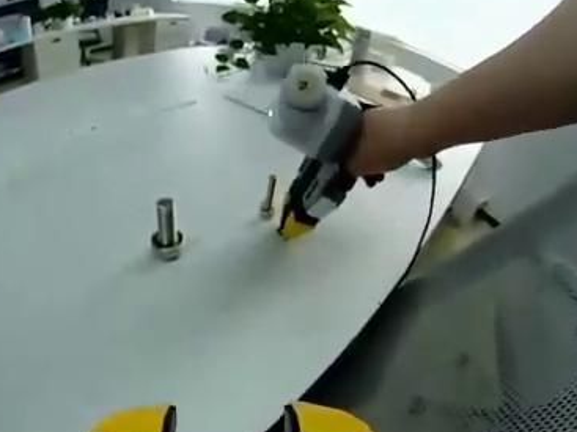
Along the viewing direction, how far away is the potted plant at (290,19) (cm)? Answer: About 90.5 cm.
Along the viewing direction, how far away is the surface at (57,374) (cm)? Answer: About 21.0 cm.
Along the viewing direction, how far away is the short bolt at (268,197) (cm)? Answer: About 42.1 cm.
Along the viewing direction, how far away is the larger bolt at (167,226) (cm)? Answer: About 32.3 cm.
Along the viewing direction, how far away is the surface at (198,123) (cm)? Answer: About 63.4 cm.
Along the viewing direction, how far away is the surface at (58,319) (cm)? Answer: About 25.1 cm.
